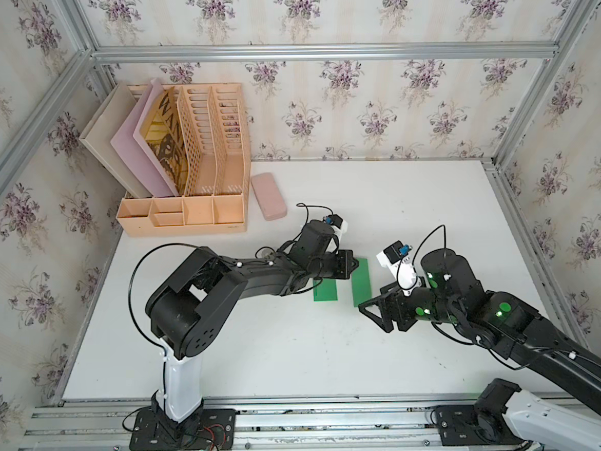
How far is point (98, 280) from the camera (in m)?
1.006
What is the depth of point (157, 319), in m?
0.524
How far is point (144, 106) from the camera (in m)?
0.933
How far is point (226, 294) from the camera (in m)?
0.506
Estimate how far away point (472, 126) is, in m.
1.189
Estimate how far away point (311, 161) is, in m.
1.251
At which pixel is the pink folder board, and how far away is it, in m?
(129, 136), 0.869 m
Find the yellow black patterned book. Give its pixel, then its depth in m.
(162, 131), 1.000 m
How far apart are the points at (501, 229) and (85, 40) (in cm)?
121.8
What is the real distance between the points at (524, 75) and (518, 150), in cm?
25.7
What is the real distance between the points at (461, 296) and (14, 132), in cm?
86.7
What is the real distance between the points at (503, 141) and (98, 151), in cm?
117.6
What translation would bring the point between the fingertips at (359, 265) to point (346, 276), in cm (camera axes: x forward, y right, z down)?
-10.4, -4.2, 0.3
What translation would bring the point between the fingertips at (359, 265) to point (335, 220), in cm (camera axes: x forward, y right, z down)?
-4.5, -6.3, -11.4
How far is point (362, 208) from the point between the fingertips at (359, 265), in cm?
22.4
